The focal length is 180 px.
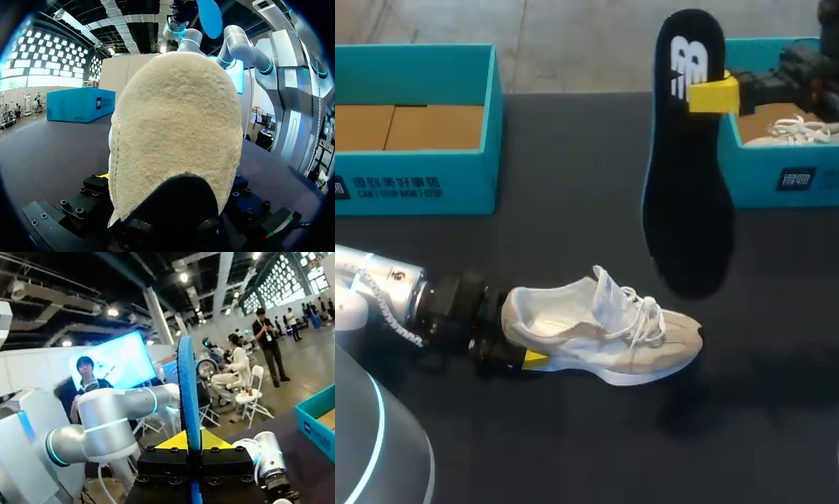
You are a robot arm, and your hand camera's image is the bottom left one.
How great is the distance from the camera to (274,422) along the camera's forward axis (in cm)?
84.6

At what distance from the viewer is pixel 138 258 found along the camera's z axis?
4.214 metres

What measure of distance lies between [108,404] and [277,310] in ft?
26.449

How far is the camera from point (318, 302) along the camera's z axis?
4.671m

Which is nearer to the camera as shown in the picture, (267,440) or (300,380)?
(267,440)

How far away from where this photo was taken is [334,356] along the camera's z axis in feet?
8.445

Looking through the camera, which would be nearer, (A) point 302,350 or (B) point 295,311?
(A) point 302,350

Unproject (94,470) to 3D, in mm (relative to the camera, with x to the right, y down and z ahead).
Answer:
(-1349, 1622, 2605)

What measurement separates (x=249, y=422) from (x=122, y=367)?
1.992 m

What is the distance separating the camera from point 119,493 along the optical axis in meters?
1.950

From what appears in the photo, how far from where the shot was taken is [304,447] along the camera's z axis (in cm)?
54.1

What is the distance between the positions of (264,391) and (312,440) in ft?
9.864

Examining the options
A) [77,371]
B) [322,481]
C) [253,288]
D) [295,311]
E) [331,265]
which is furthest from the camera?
[253,288]

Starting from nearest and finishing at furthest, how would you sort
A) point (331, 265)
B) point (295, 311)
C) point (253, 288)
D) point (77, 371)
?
1. point (77, 371)
2. point (331, 265)
3. point (295, 311)
4. point (253, 288)

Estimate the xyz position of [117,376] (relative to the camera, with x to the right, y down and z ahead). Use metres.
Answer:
(-0.623, -0.015, 2.125)

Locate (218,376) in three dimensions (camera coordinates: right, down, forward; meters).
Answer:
(0.857, -0.024, 2.887)

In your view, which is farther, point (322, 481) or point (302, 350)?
point (302, 350)

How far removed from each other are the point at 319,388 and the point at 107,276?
577.2 centimetres

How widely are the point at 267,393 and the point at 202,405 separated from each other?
4.800ft

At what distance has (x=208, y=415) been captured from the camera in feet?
10.449

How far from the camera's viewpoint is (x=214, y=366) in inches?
134.02

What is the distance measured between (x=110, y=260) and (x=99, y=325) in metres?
2.636

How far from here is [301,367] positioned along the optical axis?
324.3cm
